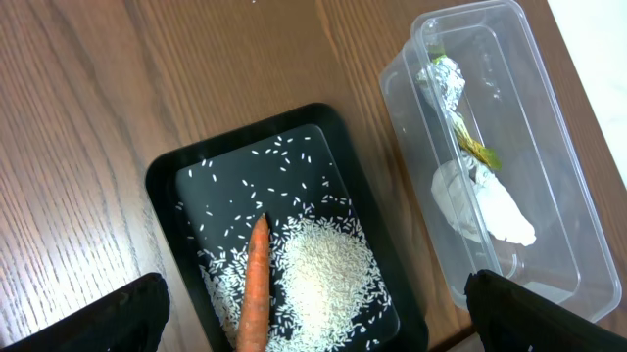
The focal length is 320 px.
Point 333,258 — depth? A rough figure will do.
approximately 329 mm
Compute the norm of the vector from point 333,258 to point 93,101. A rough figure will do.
approximately 274 mm
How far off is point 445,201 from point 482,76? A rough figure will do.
approximately 159 mm
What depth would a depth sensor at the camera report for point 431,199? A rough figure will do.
approximately 340 mm
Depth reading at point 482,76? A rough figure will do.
approximately 361 mm
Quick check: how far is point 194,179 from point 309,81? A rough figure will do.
approximately 157 mm
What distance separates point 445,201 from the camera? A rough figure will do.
approximately 316 mm
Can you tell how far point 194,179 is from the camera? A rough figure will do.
approximately 305 mm
